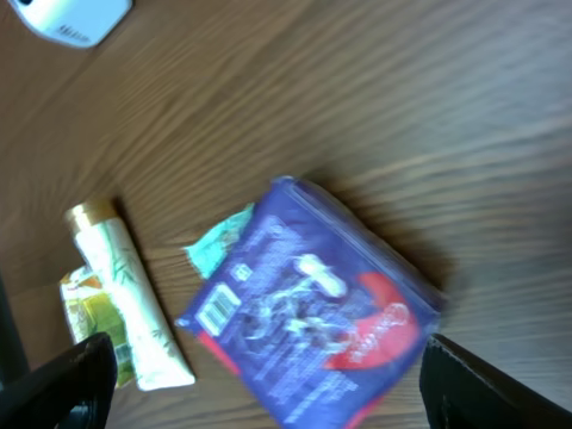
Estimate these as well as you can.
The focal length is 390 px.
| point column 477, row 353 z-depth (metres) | 0.241 |
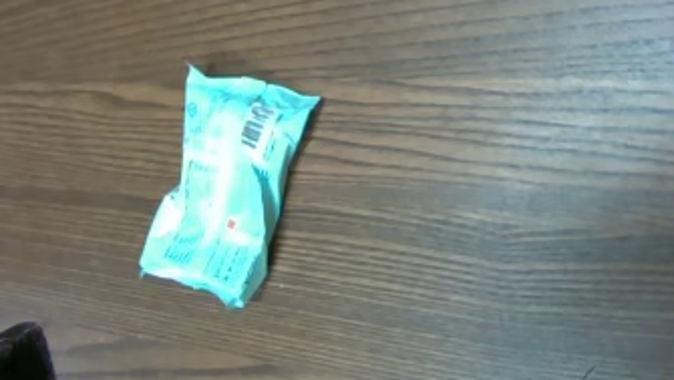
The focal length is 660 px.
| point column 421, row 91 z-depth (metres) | 0.340 |
